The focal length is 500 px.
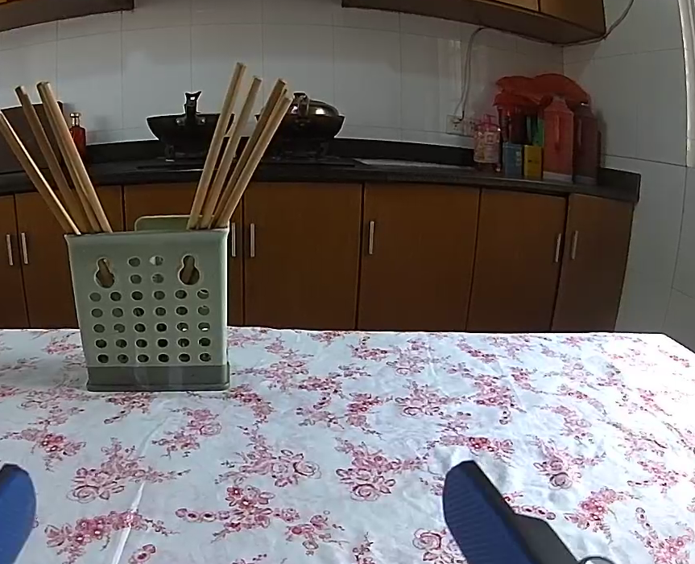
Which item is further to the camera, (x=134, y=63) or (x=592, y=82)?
(x=592, y=82)

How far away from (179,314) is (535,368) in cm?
37.8

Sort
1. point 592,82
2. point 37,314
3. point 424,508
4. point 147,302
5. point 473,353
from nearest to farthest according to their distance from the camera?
point 424,508 → point 147,302 → point 473,353 → point 37,314 → point 592,82

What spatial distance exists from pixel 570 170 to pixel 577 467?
1.844 meters

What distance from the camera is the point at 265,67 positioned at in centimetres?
193.5

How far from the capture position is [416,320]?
1734 millimetres

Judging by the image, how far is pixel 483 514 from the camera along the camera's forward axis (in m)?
0.097

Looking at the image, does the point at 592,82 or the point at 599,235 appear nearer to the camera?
the point at 599,235

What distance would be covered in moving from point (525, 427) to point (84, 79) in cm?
210.8

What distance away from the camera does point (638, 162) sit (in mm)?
1767

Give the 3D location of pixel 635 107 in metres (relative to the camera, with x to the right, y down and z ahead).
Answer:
(1.242, -0.741, 1.732)

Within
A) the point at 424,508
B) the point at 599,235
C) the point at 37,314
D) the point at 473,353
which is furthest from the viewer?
the point at 599,235

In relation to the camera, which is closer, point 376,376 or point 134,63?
point 376,376

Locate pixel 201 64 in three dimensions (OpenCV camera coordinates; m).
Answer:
(-0.564, -0.926, 1.873)

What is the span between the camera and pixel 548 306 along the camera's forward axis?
1.824 m

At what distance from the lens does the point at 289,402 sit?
40.7 cm

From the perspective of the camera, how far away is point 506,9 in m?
1.750

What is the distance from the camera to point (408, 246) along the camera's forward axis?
5.427 feet

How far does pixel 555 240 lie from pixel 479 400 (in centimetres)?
149.8

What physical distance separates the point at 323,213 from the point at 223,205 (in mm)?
1208

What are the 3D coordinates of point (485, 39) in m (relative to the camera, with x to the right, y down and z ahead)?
(0.698, -1.142, 2.088)

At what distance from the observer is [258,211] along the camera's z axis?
152.2 cm

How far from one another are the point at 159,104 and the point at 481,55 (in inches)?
57.77
